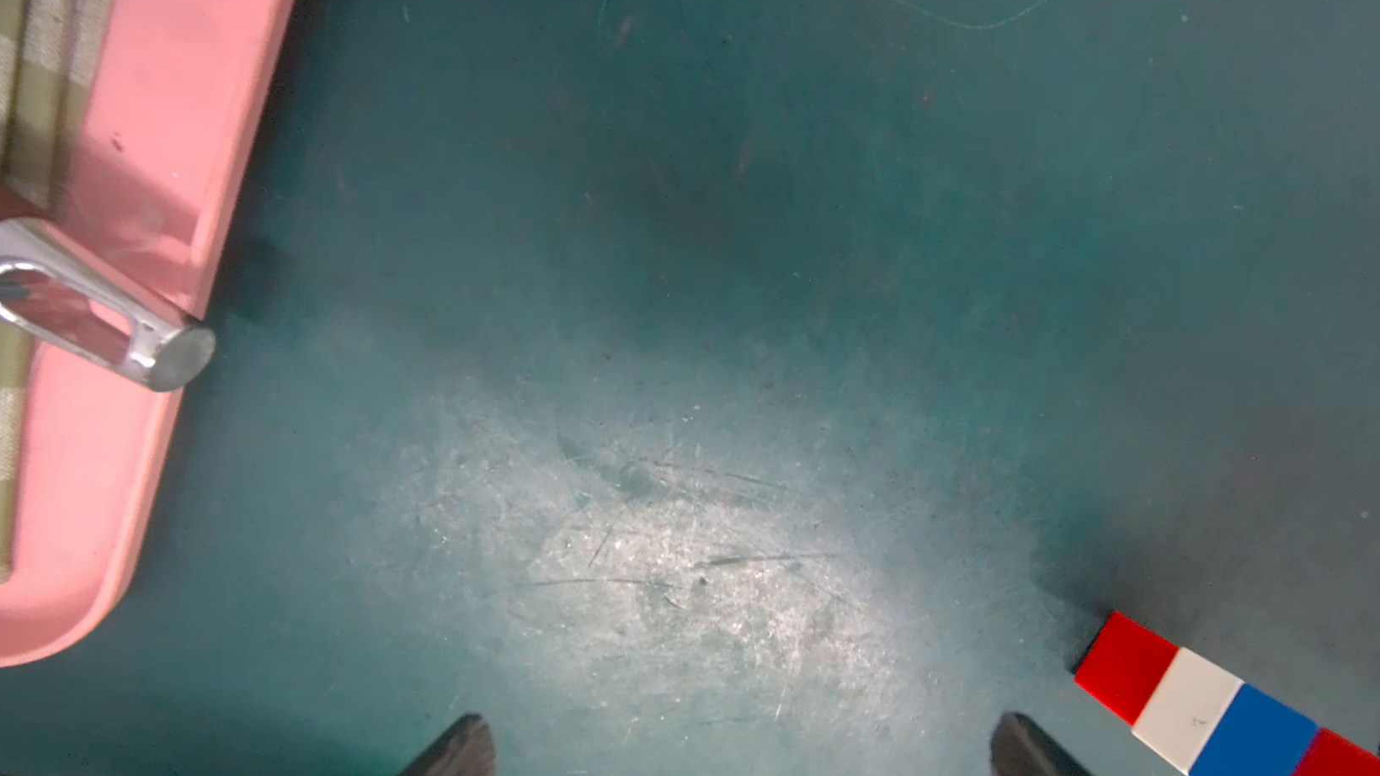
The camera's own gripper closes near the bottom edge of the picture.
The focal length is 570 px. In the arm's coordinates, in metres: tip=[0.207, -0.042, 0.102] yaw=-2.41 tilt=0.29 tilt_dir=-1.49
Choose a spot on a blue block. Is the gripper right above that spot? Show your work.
Blue block: at (1251, 754)
Where the gripper would land: (691, 536)
Error right in the picture ~ 0.155 m
Error up in the picture ~ -0.050 m
Picture right, in the arm's axes = (cos(yaw), sin(yaw)) = (cos(-2.41), sin(-2.41)) = (-0.744, -0.668)
Picture up, in the arm's axes = (-sin(yaw), cos(yaw)) = (0.668, -0.744)
Move = error right * picture right + error up * picture up = 0.155 * (-0.744, -0.668) + (-0.050) * (0.668, -0.744) = (-0.149, -0.066) m
Goal = tip + move = (0.207, -0.042) + (-0.149, -0.066) = (0.058, -0.108) m
Distance to move = sqrt((-0.149)**2 + (-0.066)**2) = 0.163 m
Lined up (within 0.02 m)? 0.163 >= 0.02, so no
